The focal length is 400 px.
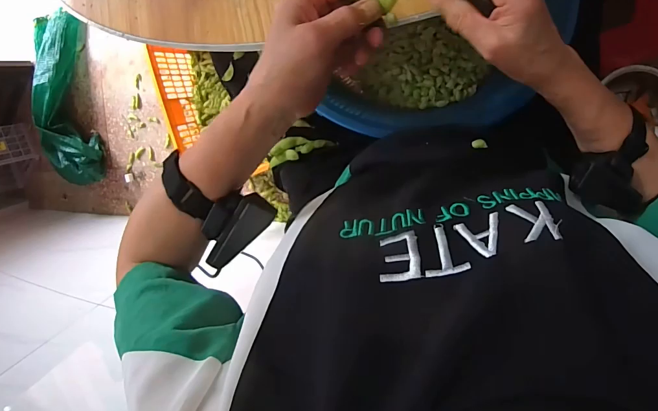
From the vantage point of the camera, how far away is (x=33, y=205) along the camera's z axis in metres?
1.705

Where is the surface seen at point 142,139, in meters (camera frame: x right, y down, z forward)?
(-0.701, -0.215, 1.358)

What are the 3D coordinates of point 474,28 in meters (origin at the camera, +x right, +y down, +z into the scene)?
(0.101, -0.123, 0.245)

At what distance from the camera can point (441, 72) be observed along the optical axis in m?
0.519

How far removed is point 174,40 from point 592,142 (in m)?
0.417

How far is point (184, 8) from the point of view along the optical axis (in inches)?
14.12

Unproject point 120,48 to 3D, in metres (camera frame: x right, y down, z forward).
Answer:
(-0.802, -0.536, 1.262)

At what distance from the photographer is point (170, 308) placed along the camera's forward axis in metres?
0.269

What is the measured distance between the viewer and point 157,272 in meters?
0.313

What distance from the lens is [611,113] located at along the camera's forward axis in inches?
10.20

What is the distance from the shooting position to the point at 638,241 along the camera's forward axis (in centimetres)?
20.7

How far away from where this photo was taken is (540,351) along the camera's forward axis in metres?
0.161

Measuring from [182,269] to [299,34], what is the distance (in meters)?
0.215

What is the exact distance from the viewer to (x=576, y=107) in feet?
0.856

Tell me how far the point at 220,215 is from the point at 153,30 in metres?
0.225
